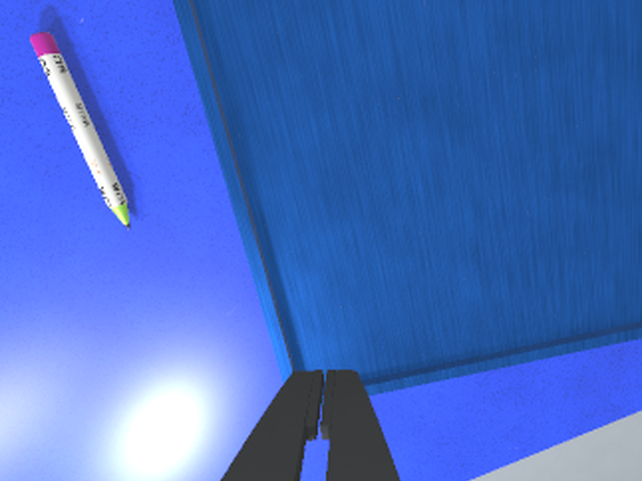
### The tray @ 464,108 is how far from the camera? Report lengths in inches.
Roughly 9.6 in.

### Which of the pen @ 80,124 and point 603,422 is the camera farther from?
Point 603,422.

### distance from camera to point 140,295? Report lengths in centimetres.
Roughly 28.0 cm.

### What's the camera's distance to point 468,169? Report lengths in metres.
Roughly 0.251 m.

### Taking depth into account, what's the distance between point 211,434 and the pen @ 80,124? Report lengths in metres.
Roughly 0.208 m.

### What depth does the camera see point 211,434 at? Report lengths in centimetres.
Roughly 30.2 cm.

